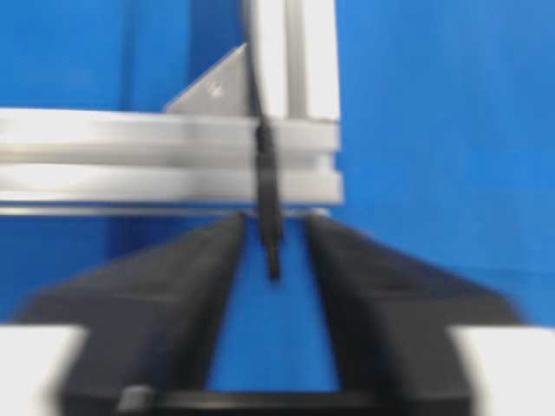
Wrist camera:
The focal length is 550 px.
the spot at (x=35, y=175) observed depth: 17.7 centimetres
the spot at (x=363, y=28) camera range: 23.7 centimetres
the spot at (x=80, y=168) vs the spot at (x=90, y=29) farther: the spot at (x=90, y=29)
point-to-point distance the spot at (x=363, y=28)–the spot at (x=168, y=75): 8.7 centimetres
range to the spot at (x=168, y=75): 21.6 centimetres
